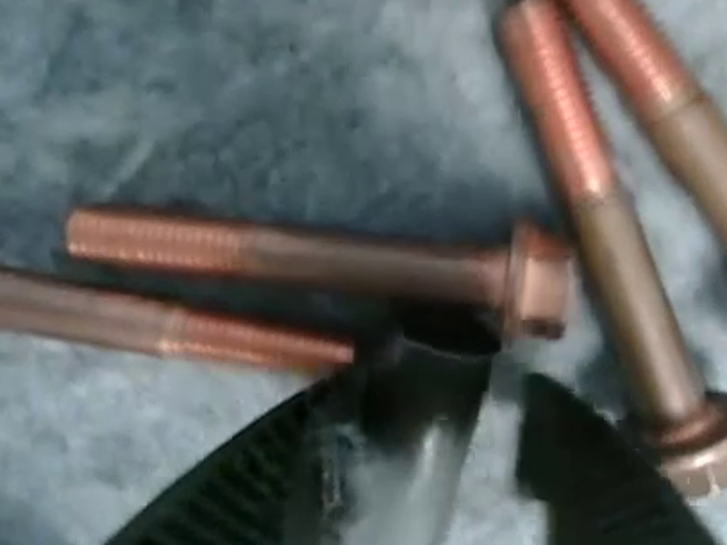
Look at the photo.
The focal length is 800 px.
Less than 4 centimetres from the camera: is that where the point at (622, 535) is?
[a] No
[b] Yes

a

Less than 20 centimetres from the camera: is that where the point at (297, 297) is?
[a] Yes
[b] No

a

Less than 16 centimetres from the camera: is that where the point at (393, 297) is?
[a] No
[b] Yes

b

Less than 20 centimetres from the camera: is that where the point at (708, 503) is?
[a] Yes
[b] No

a

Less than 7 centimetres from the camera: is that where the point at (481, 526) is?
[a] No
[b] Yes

a

